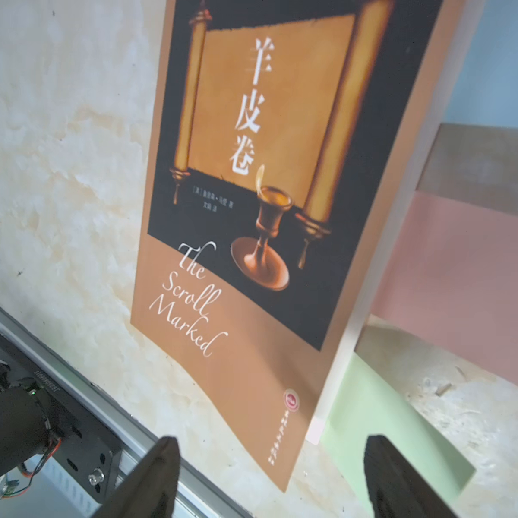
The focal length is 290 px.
**Question:** For the TCP to reach the pink sticky note @ (487,281), what translation is needed in the TCP frame, in inches?
**Answer:** right: 3.3 inches, up: 1.2 inches and forward: 1.8 inches

**Question:** left or right to line up w/ the green sticky note @ (357,403)?
**Answer:** right

**Question:** How far is the green sticky note @ (357,403) in front of your fingers, counting only the direction they point, in inches?
**Answer:** 1.6 inches

